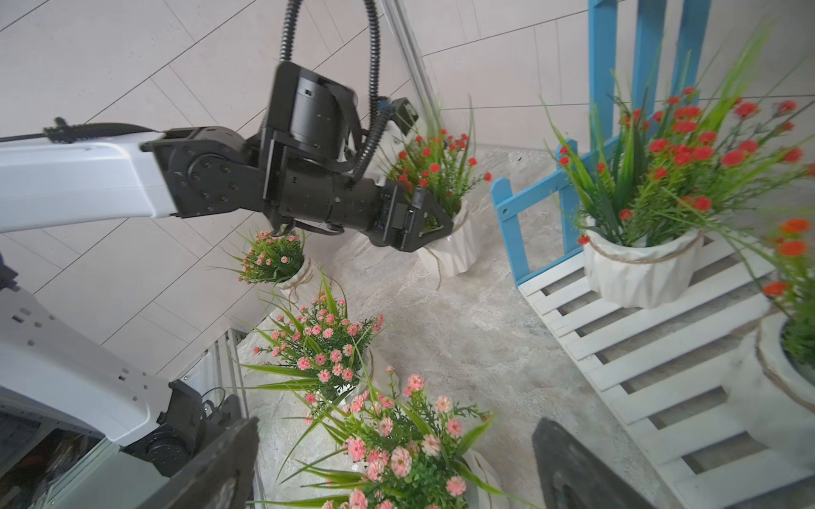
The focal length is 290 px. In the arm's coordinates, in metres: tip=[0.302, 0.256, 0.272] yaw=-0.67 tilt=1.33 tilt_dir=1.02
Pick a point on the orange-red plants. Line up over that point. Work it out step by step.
Orange-red plants: at (652, 177)
Going straight down, the gripper lands: below the picture
Error right in the picture ≈ 0.173 m
Error up in the picture ≈ 0.165 m
Picture right, in the arm's axes = (cos(yaw), sin(yaw)) = (cos(-0.67), sin(-0.67)) = (0.784, -0.621)
Picture up, in the arm's axes = (-sin(yaw), cos(yaw)) = (0.621, 0.784)
Move = error right × picture right + error up × picture up = 0.173 × (0.784, -0.621) + 0.165 × (0.621, 0.784) = (0.238, 0.022) m
Target = tip + move = (0.302, 0.256) + (0.238, 0.022) = (0.540, 0.278) m
Distance to move = √(0.238² + 0.022²) = 0.239 m
Lined up to begin with (within 0.02 m)? 0.239 ≥ 0.02, so no
